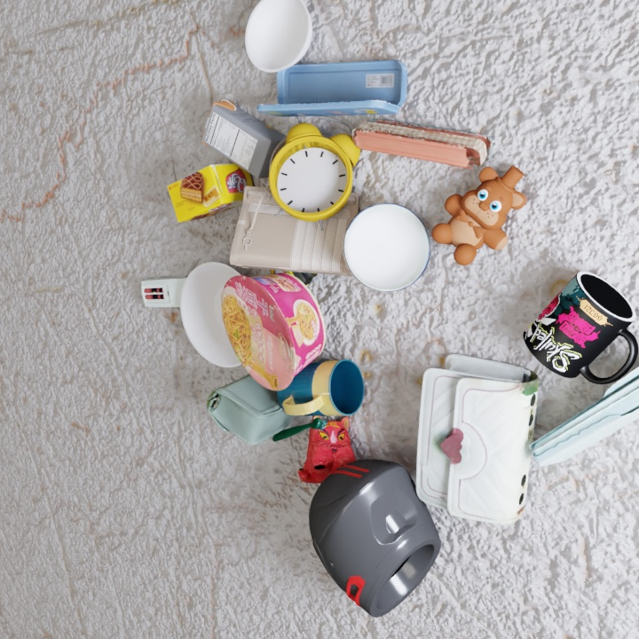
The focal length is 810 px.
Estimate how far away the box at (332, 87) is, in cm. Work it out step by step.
Opposite edges: (258, 105), (404, 103)
True size ≈ 19.8 cm
Size in pixels = √((404 − 258)² + (105 − 103)²) = 146 px
Depth = focal length × true size ÷ size in pixels = 810 × 19.8 ÷ 146 = 109.8 cm
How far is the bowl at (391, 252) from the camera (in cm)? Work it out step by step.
Opposite edges: (386, 203), (386, 291)
True size ≈ 11.9 cm
Size in pixels = 291 − 203 = 88 px
Depth = focal length × true size ÷ size in pixels = 810 × 11.9 ÷ 88 = 109.5 cm
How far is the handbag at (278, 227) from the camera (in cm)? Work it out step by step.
Opposite edges: (238, 215), (355, 215)
True size ≈ 16.8 cm
Size in pixels = 355 − 238 = 117 px
Depth = focal length × true size ÷ size in pixels = 810 × 16.8 ÷ 117 = 116.3 cm
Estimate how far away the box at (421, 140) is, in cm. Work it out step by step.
Opposite edges: (353, 133), (487, 153)
True size ≈ 17.6 cm
Size in pixels = √((487 − 353)² + (153 − 133)²) = 135 px
Depth = focal length × true size ÷ size in pixels = 810 × 17.6 ÷ 135 = 105.6 cm
